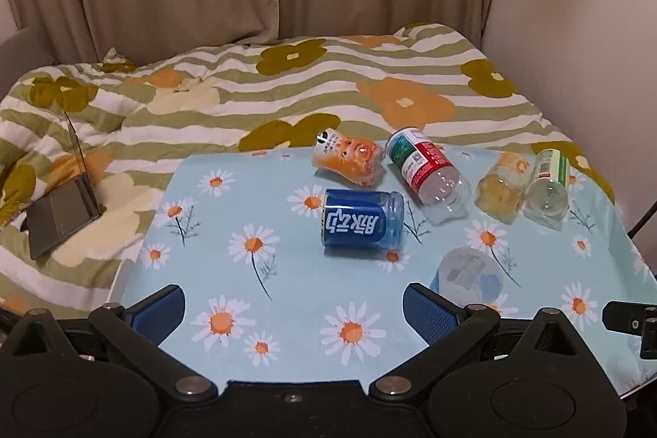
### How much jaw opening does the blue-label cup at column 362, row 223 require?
around 8 cm

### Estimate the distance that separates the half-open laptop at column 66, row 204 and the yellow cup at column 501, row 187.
around 93 cm

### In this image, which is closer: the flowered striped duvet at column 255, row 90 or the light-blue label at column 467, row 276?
the light-blue label

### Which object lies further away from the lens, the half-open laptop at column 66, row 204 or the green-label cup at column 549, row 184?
the half-open laptop

